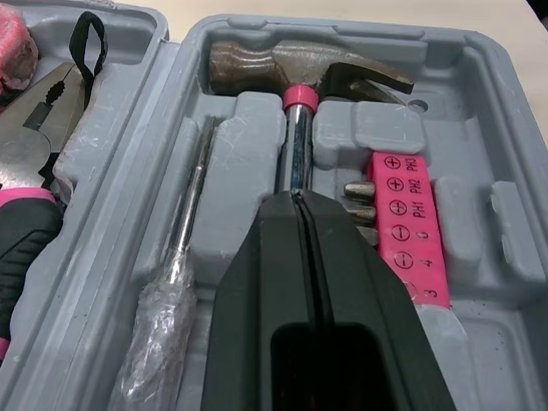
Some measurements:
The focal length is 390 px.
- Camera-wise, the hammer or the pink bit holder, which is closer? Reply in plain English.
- The hammer and the pink bit holder differ in depth, and the closer of them is the pink bit holder.
